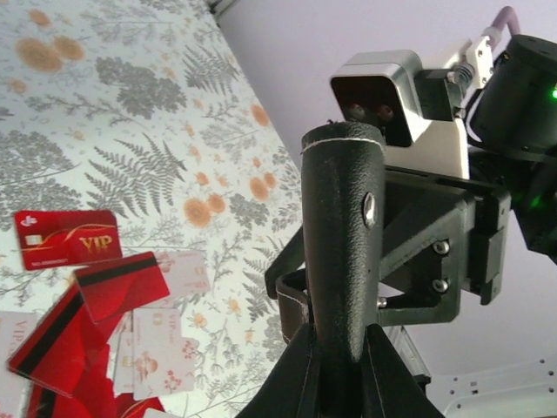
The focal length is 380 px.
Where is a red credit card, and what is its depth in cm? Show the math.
Location: (67, 239)
Edges: (65, 212), (71, 265)
Span in the image = √((71 − 65)² + (265 − 212)²) = 53 px
True span ≈ 5.2 cm
Distance from the camera = focal length × true span / span in the image = 380 × 5.2 / 53 = 37.3 cm
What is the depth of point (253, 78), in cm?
78.0
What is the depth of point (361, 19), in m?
0.690
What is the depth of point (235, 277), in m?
0.511
